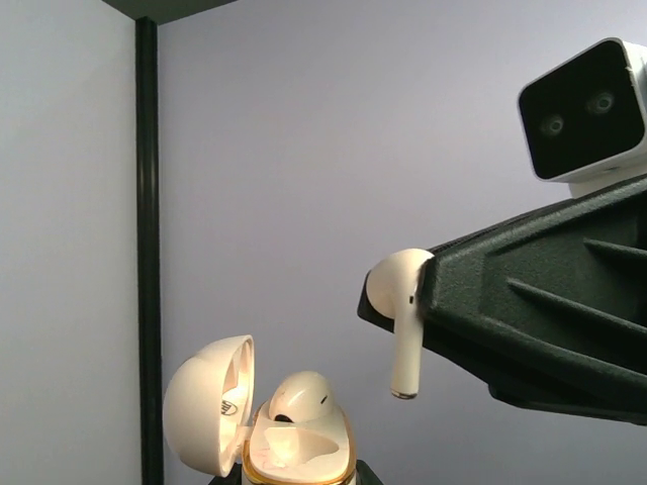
(1) Give me the range from the camera to pixel (517,298). (in centimeters)
Solution: 10.1
(2) From the camera's point of view, is pixel (578,184) or pixel (275,264) farther away?
Solution: pixel (275,264)
(3) Can you tell how far pixel (311,257) is from the camera, in centimeters?
Solution: 68.4
(4) Depth reading at pixel (610,137), in centimeters?
Solution: 16.2
